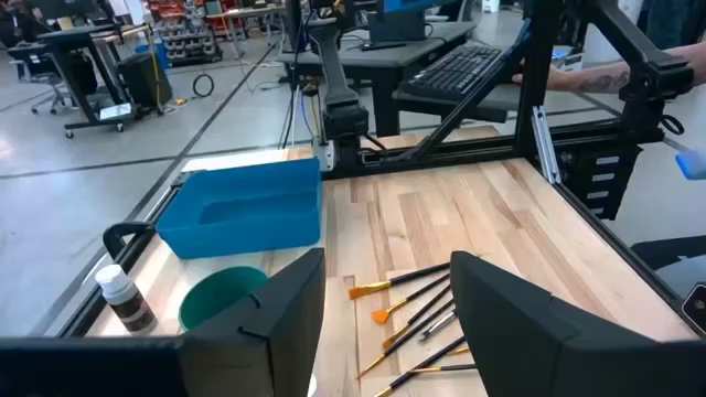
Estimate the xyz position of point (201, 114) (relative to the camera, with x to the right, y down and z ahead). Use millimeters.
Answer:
(-1686, -956, 3873)

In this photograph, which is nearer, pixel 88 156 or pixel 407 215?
pixel 407 215

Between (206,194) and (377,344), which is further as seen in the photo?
(206,194)

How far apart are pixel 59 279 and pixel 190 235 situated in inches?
76.03

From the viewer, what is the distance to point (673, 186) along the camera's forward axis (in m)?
1.954

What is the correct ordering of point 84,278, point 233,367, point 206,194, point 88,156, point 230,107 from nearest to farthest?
point 233,367 < point 206,194 < point 84,278 < point 88,156 < point 230,107

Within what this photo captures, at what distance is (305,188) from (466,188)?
1.000 feet

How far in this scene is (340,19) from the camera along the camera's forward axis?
62.2 cm

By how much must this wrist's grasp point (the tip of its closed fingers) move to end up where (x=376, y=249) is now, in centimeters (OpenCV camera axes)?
(2.1, 5.4, 43.4)

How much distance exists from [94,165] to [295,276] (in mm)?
3735

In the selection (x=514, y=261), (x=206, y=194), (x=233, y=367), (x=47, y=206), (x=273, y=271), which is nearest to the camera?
(x=233, y=367)

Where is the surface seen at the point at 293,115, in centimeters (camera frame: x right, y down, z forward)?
(-61.4, -85.6, 352.6)

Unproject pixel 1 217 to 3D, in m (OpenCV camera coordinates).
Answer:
(-2.489, 0.112, 2.485)

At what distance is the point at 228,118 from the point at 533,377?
398.2 centimetres

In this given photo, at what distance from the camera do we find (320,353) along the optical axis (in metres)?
0.408

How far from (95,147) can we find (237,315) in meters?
4.204

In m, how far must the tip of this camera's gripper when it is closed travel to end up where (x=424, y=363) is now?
0.318

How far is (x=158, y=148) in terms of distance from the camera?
324.1 cm

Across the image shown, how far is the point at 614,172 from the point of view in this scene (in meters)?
0.746

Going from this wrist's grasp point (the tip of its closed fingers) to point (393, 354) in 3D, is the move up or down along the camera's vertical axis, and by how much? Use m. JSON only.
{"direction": "down", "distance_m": 0.151}

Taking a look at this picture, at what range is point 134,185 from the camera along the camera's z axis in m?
2.681

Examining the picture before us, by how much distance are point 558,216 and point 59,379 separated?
63.0 centimetres

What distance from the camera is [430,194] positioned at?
2.136ft

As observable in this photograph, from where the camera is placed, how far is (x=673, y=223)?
172.4 centimetres

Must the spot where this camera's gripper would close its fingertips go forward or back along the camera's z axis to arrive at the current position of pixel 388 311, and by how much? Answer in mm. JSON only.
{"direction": "forward", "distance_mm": 334}

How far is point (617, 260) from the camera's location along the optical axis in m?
0.471
